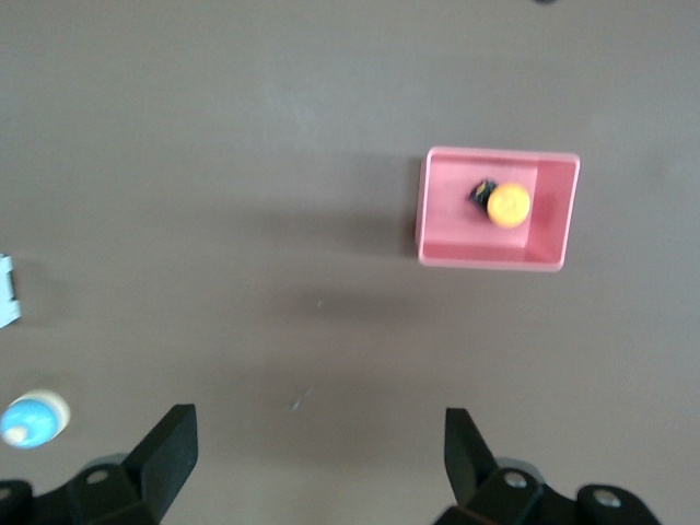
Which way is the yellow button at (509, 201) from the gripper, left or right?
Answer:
right
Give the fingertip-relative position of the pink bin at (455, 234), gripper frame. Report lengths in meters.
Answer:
right 0.130 / up 0.056 / forward 0.321
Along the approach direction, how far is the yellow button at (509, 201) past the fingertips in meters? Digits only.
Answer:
0.236
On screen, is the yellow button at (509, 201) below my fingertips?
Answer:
no
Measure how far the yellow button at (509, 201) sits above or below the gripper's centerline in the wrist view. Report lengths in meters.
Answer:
up 0.090
